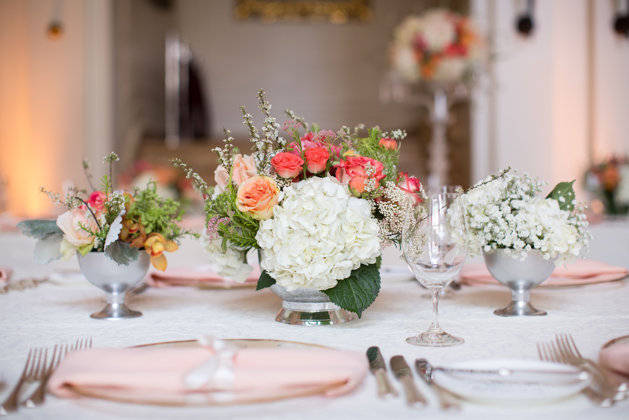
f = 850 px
- The gold-rimmed charger plate located at [209, 395] to the blush pink table linen located at [187, 359], how far in mm?
- 67mm
- From the camera, how far is the wine glass located at [434, 252] in mm?
- 1083mm
- If you measured from the camera, would the silver footed vase located at [308, 307] or pixel [227, 359] be closer?
- pixel [227, 359]
